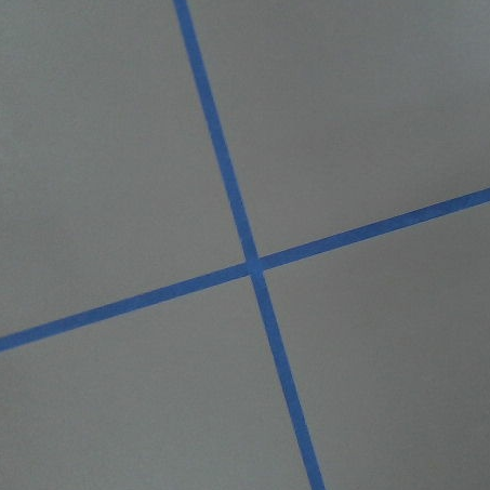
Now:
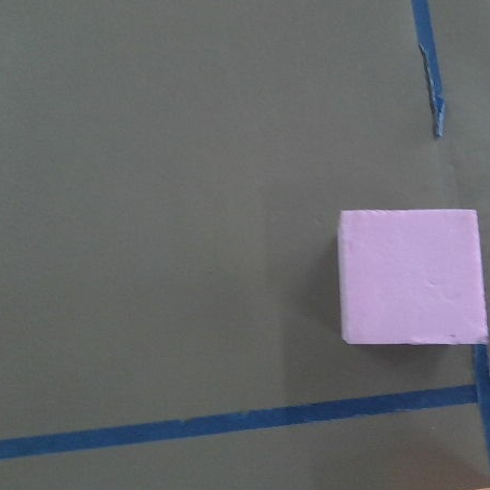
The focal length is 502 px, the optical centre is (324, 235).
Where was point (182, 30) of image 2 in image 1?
out of view
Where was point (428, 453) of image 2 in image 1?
out of view
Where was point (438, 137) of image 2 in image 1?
out of view
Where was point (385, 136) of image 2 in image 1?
out of view
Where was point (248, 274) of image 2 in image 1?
out of view
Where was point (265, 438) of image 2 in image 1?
out of view
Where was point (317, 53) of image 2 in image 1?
out of view
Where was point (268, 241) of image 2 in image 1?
out of view
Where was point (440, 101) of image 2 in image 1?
out of view
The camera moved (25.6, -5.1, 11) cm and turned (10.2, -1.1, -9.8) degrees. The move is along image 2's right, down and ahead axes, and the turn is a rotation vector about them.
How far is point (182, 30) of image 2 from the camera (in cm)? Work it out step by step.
Match in image 1: out of view, so can't triangulate
Depth by eye ≈ 29.8 cm
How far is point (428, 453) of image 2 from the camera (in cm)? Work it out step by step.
Match in image 1: out of view, so can't triangulate
Depth by eye ≈ 26.4 cm
